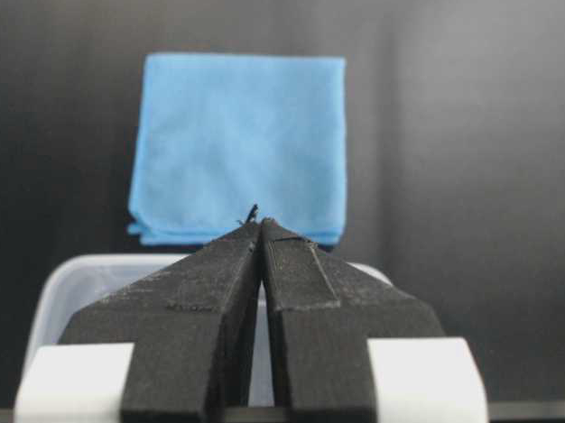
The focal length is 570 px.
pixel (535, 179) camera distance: 42 cm
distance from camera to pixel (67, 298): 36 cm
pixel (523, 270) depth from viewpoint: 40 cm
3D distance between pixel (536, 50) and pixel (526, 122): 7 cm
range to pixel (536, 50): 46 cm
